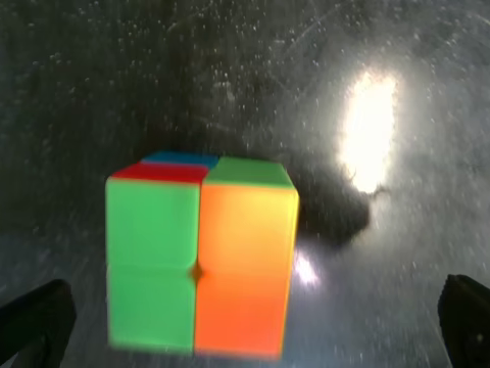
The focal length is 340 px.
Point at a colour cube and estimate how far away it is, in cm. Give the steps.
Position in the image: (201, 210)
Endpoints: (107, 247), (291, 261)
Size in pixels = sqrt((291 - 107)^2 + (261 - 247)^2) = 185 px
Physical size: about 5.2 cm
Distance from the camera = focal length * physical size / size in pixels = 340 * 5.2 / 185 = 9.6 cm
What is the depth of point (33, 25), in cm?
12.8
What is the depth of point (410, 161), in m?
0.13
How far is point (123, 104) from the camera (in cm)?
13.2
